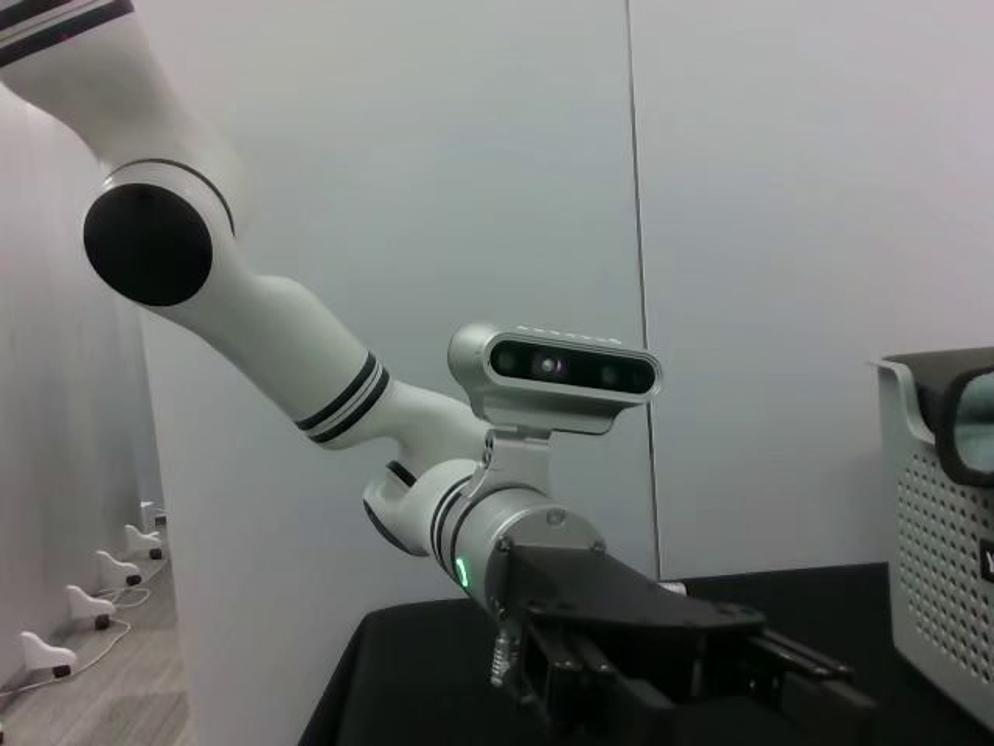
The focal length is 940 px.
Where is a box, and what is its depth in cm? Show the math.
Location: (938, 513)
Opposite edges: (933, 353), (933, 683)
Size in the image = 683 - 353 = 330 px
Real size ≈ 20.5 cm
Depth = focal length × real size / size in the image = 940 × 20.5 / 330 = 58.4 cm
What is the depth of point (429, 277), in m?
0.780
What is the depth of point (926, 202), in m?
0.785
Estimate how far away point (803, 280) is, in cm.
79.2
